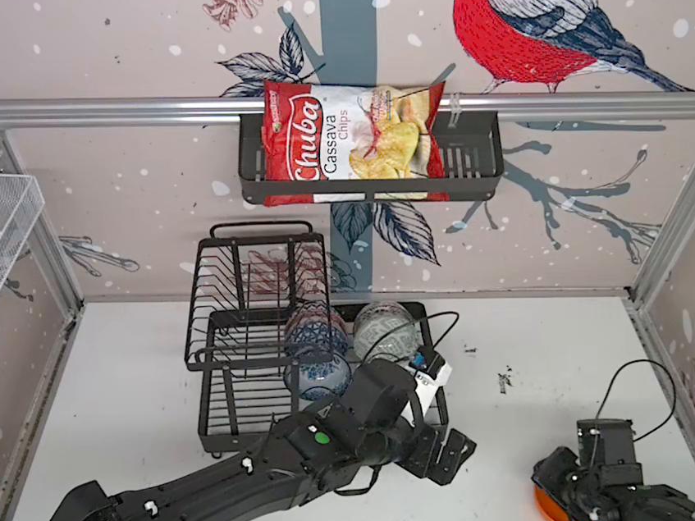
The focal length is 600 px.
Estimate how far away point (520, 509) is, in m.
0.94
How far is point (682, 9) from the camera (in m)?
0.87
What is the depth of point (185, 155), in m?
1.05
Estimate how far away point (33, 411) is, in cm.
112.9
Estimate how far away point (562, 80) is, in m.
0.97
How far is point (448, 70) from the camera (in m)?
0.96
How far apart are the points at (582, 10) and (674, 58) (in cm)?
16.8
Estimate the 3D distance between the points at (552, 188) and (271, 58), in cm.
56.6
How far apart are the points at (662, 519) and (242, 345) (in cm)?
58.5
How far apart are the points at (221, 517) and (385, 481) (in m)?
0.26
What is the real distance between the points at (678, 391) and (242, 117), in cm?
94.7
